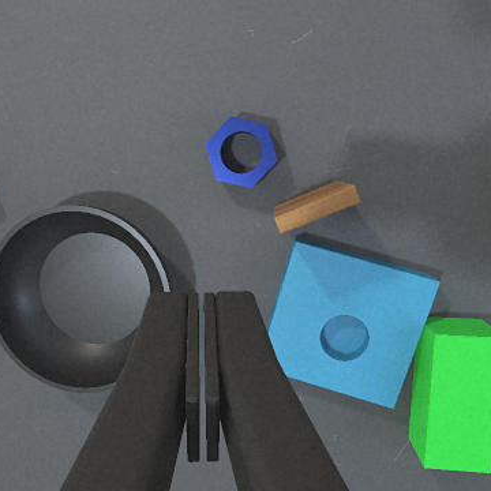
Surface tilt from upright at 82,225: 48 deg
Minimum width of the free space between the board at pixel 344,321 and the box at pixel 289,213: 11 mm
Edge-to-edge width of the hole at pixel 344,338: 25 mm
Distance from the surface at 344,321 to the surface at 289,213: 86 mm
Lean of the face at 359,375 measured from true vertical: 90 deg
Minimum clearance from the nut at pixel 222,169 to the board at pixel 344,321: 35 mm
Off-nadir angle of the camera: 10 deg
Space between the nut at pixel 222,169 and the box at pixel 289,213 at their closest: 15 mm
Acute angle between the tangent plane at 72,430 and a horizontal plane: 0 deg
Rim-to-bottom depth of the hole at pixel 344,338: 10 mm
